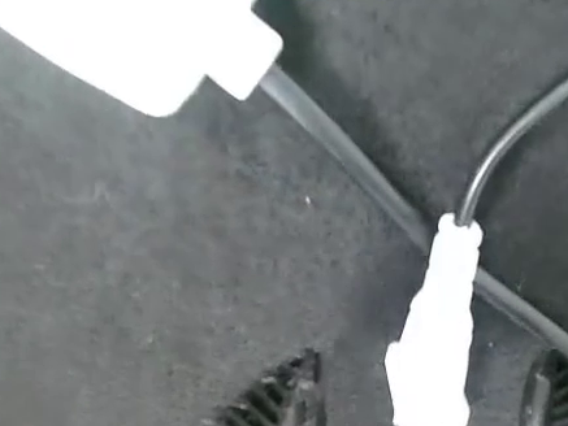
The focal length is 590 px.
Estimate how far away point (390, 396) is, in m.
0.14
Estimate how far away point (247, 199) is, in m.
0.12
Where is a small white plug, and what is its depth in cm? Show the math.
Pixel: (425, 363)
Edges: (398, 340), (469, 345)
Span in pixels = sqrt((469 - 398)^2 + (345 - 340)^2) = 71 px
Real span ≈ 1.5 cm
Distance = focal length * real span / span in pixels = 590 * 1.5 / 71 = 12.5 cm
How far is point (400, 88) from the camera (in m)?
0.10
